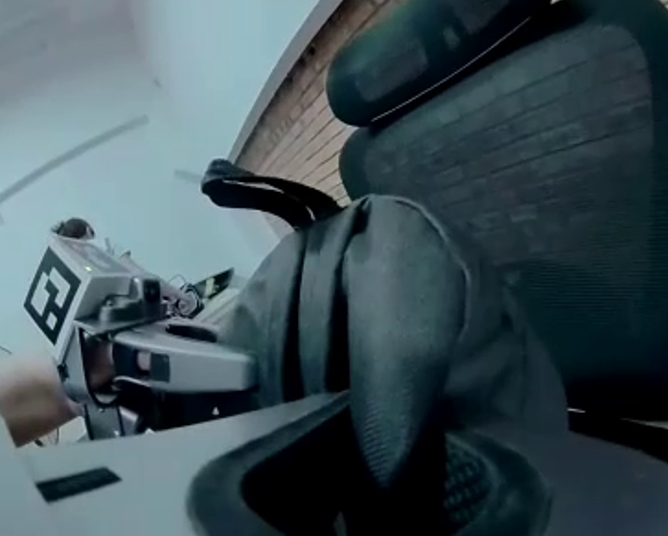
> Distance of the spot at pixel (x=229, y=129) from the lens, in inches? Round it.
It's 54in away.
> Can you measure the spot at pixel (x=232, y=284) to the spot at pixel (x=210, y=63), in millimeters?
~1358mm
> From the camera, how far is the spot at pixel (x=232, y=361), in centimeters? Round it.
About 17cm from the camera.
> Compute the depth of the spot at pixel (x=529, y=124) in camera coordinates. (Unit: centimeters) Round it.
Its depth is about 23cm.
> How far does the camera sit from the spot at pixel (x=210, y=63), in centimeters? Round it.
About 112cm from the camera.
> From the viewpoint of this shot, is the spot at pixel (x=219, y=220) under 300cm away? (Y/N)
Y
